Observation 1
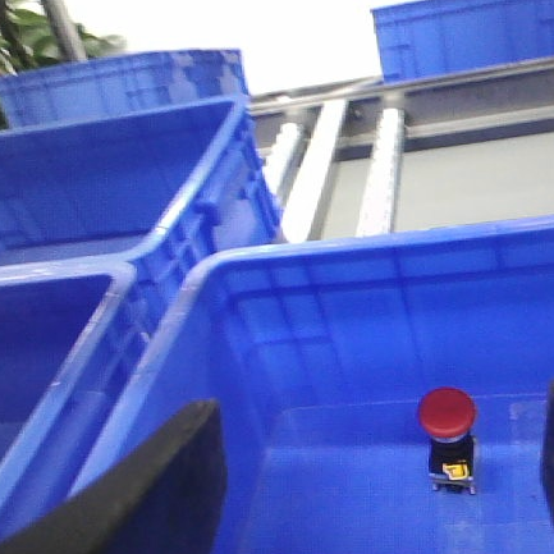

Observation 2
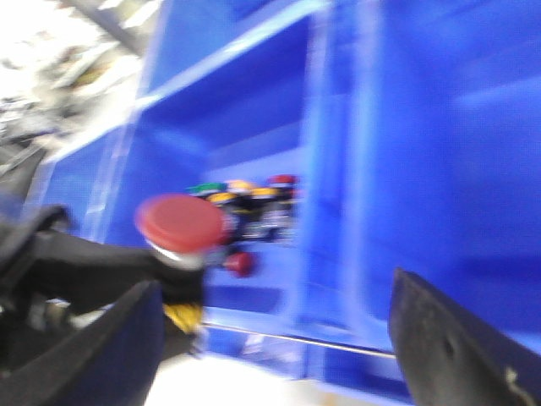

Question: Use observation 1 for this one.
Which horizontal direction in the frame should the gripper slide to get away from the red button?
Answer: Left.

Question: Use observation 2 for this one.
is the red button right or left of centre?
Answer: Left.

